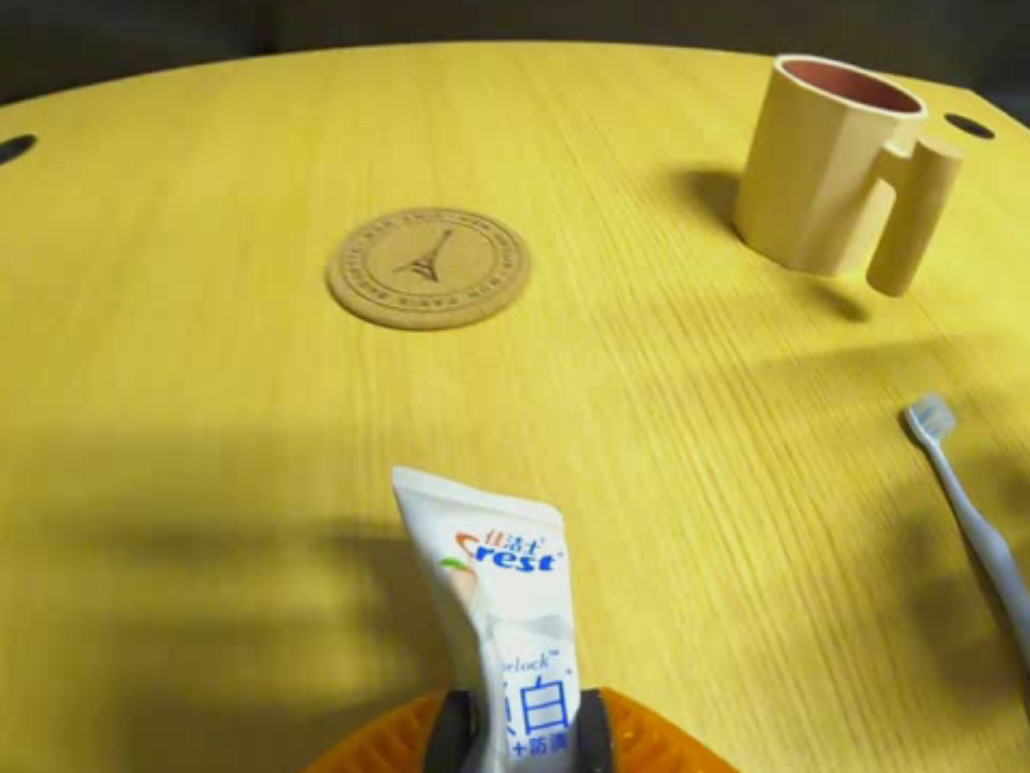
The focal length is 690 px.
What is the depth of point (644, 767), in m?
0.10
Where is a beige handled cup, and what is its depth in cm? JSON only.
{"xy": [843, 188], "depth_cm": 27.3}
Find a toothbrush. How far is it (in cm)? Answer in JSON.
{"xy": [929, 415], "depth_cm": 24.9}
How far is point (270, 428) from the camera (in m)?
0.23
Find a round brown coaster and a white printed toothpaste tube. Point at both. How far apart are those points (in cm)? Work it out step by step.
Round brown coaster: pixel (430, 264), depth ≈ 28.8 cm
White printed toothpaste tube: pixel (489, 540), depth ≈ 13.8 cm
Gap across the image ≈ 10.6 cm
Depth gap = 28.8 - 13.8 = 15.0 cm
Total distance = √(gap across the image² + depth gap²) = √(10.6² + 15.0²) = 18.4 cm
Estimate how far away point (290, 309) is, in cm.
26.8
